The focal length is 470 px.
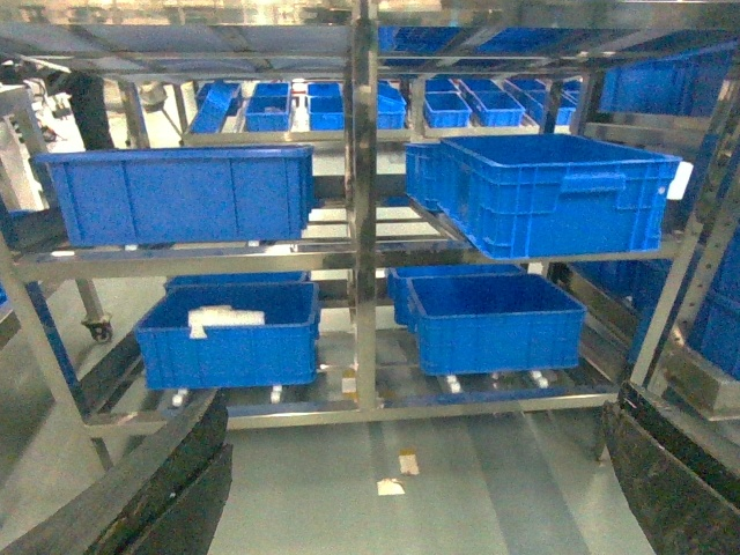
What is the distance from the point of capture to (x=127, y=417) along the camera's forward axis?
3.501ft

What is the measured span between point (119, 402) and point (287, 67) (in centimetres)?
98.1

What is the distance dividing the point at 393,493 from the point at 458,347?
417 mm

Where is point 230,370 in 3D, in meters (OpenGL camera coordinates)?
(-0.369, -0.197, -1.143)

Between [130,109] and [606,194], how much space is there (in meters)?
1.33

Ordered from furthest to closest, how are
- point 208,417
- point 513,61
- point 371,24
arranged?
1. point 513,61
2. point 371,24
3. point 208,417

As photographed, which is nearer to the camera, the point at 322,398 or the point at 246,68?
the point at 246,68

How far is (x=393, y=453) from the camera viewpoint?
1.32 metres

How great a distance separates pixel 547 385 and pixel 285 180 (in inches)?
32.44

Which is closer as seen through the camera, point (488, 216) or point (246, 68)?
point (488, 216)

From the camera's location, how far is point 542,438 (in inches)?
54.35

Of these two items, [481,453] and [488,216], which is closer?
[488,216]

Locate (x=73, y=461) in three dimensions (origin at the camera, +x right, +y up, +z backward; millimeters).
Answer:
(-850, -475, -1283)

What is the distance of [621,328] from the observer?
140.8 cm

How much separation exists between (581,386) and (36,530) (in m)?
1.28

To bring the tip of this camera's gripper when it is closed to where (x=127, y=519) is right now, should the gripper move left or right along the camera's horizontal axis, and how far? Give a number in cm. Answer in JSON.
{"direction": "left", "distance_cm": 4.5}

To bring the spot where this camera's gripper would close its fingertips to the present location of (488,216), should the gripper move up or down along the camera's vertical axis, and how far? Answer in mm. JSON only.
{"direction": "up", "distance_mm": 150}

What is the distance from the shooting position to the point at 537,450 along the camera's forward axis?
134.6 cm

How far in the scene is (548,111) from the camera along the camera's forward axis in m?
1.50

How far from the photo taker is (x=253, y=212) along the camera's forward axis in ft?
2.96

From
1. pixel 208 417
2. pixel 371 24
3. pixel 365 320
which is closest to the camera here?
pixel 208 417

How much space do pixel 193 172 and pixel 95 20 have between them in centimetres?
26.2

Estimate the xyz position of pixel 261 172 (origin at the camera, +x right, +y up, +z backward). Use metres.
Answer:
(-0.224, 0.219, -0.874)

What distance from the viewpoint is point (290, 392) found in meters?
1.28

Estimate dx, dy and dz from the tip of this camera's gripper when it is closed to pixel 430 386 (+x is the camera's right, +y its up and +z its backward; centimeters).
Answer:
(14.5, -28.4, -138.2)

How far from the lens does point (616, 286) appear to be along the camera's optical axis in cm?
152.5

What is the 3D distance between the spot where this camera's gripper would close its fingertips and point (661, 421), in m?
0.04
